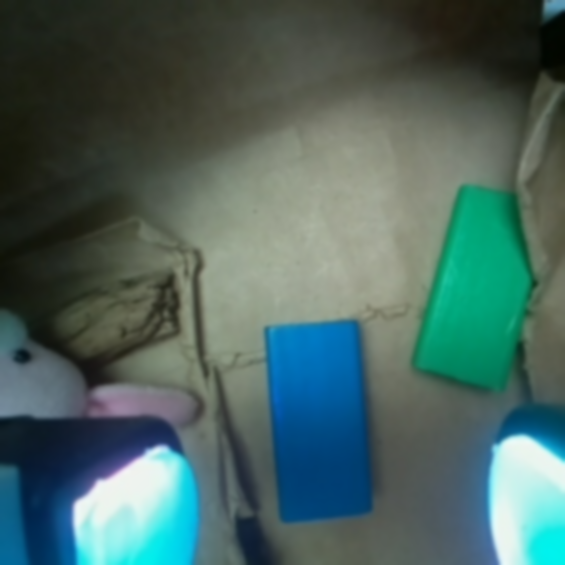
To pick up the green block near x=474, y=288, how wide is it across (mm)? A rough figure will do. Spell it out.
twenty-eight millimetres
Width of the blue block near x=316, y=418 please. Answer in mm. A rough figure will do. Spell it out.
thirty millimetres
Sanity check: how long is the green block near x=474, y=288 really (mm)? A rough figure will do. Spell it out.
sixty millimetres
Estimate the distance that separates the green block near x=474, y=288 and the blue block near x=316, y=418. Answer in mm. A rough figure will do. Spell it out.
sixty-four millimetres
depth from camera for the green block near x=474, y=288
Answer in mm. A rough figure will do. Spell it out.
one hundred twenty-six millimetres
